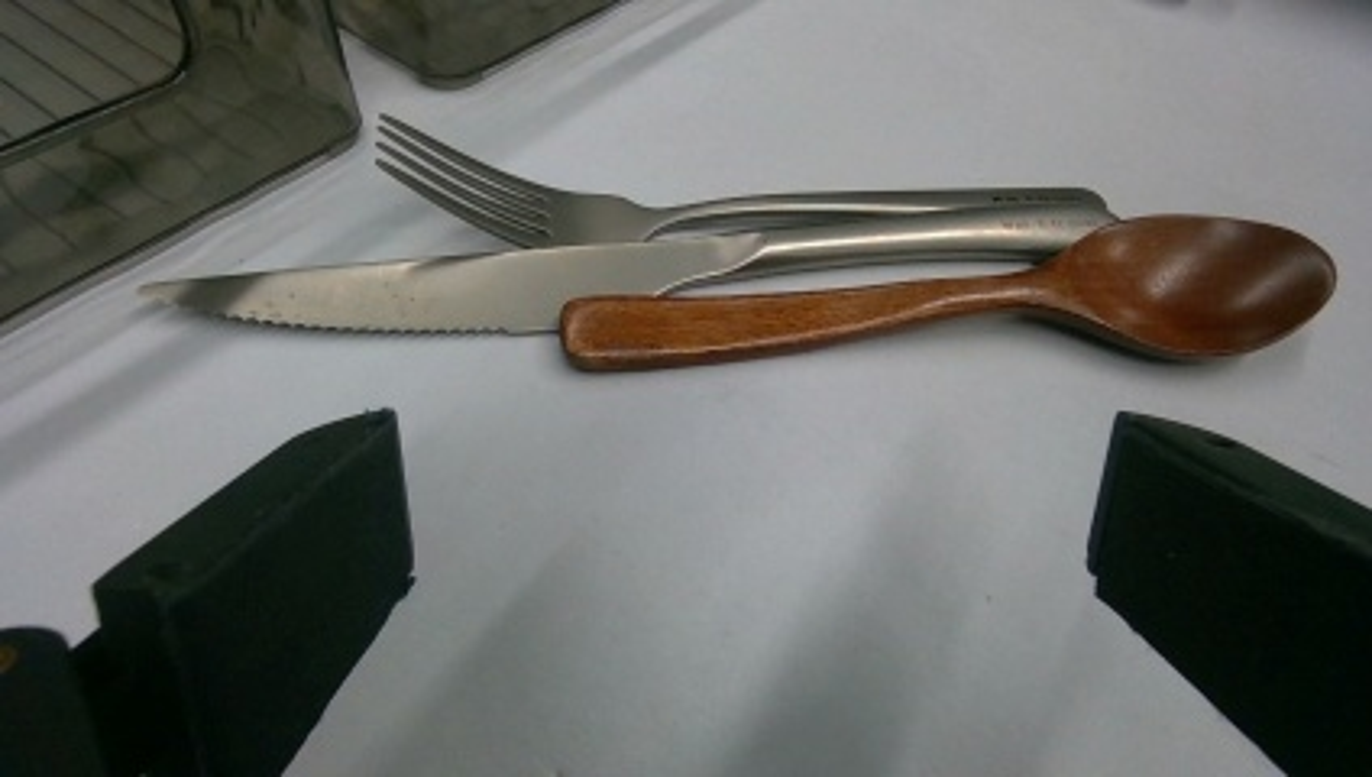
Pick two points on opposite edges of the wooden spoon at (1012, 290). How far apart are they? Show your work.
Physical size: about 17.6 cm
Edge pixels: (579, 300), (1333, 284)
Size in the image = sqrt((1333 - 579)^2 + (300 - 284)^2) = 754 px
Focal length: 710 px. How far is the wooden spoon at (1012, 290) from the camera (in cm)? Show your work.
Depth = focal length * physical size / size in the image = 710 * 17.6 / 754 = 16.6 cm
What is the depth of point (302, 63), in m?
0.154
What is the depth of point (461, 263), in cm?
15.3
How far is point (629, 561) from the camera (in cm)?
12.5
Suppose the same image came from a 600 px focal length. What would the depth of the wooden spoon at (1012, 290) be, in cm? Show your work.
Depth = focal length * physical size / size in the image = 600 * 17.6 / 754 = 14.0 cm
